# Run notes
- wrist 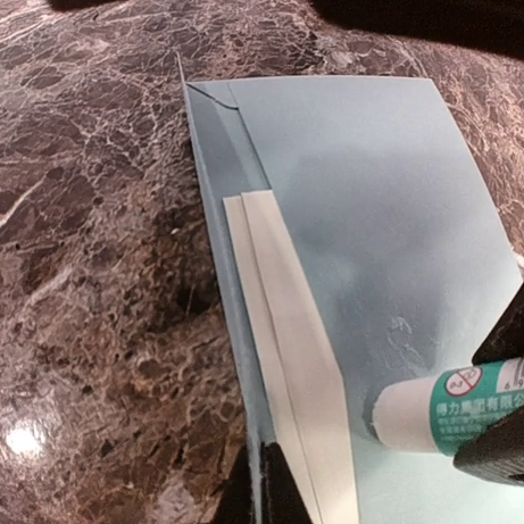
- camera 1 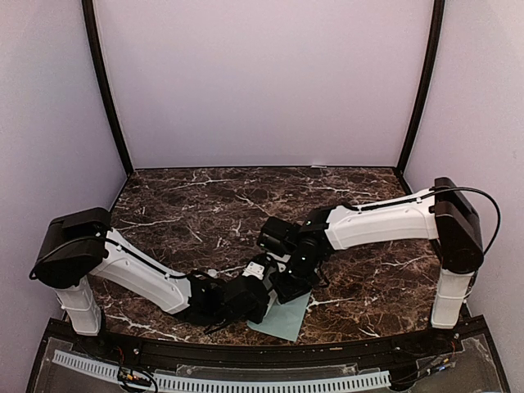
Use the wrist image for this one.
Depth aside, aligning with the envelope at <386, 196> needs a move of 4.5 centimeters right and 5.1 centimeters up.
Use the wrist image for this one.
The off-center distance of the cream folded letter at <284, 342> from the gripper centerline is 0.7 centimeters right.
